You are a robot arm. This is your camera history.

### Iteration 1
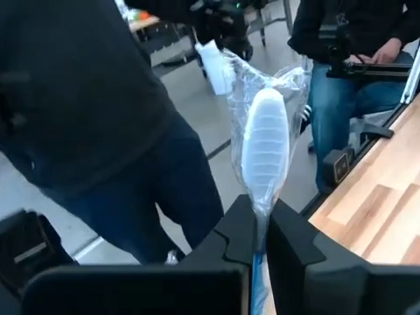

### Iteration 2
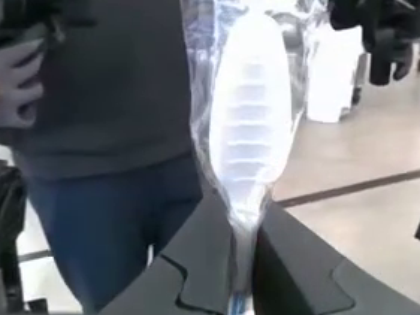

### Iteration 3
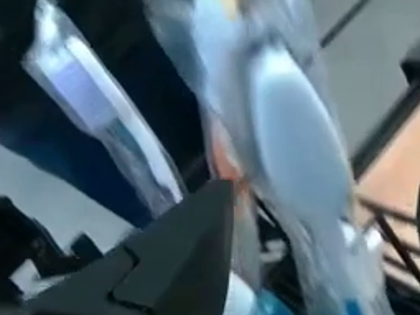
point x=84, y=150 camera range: 74 cm
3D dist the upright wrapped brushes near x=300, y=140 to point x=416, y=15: 205 cm
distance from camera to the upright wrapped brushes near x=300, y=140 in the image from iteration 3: 16 cm
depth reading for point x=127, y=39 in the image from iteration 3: 72 cm
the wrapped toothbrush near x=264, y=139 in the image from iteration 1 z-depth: 9 cm
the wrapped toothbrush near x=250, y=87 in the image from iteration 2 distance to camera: 8 cm
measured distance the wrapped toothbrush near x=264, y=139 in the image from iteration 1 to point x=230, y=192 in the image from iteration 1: 185 cm
